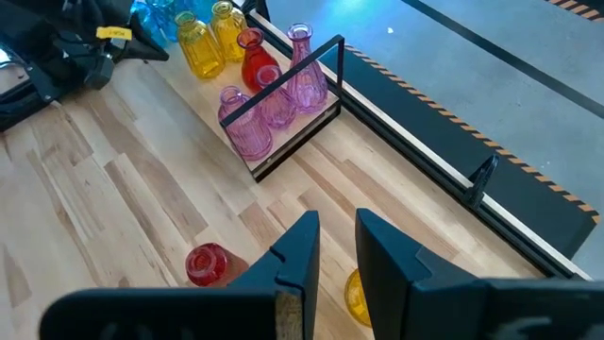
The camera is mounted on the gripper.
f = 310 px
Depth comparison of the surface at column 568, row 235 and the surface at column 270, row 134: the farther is the surface at column 568, row 235.
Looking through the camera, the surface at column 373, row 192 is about 19.8 inches away.
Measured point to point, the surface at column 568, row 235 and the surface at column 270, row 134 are 54.6 inches apart.
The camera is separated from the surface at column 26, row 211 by 21.0 inches.
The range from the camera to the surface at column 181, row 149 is 22.2 inches.
